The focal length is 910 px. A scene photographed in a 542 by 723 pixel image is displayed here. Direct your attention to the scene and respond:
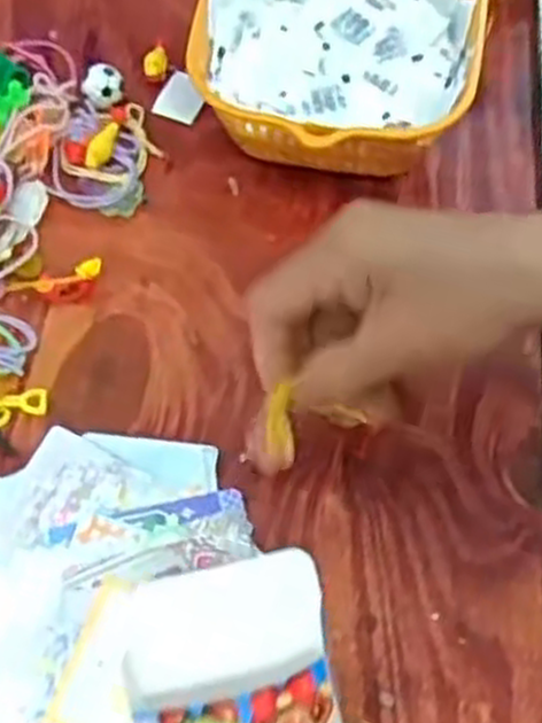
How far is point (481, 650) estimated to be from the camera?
37.1cm

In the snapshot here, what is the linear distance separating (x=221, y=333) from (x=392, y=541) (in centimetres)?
12.7

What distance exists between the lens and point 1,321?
1.407ft

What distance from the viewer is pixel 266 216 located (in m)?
0.47

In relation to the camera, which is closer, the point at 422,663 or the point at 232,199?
the point at 422,663

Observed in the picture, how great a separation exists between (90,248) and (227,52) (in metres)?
0.12

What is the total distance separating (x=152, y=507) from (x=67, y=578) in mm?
45

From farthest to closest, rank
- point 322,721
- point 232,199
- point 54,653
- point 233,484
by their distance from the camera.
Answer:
point 232,199, point 233,484, point 54,653, point 322,721

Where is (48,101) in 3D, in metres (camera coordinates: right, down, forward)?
(-0.113, -0.132, 0.470)

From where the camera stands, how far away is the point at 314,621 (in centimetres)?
30.3

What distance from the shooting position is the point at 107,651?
359 mm

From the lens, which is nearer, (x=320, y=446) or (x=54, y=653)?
(x=54, y=653)

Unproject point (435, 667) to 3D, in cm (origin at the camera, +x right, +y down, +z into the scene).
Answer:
(6.8, 12.6, 36.9)

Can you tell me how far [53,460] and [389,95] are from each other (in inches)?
9.41

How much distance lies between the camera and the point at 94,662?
14.07 inches

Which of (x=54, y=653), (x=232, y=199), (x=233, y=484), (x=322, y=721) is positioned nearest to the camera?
(x=322, y=721)

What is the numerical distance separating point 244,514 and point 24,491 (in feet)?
0.31

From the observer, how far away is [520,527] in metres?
0.39

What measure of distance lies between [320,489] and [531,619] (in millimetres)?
104

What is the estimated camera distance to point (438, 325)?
1.102ft

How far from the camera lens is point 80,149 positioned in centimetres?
47.4

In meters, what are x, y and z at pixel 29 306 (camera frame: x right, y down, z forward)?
(-0.116, -0.026, 0.440)
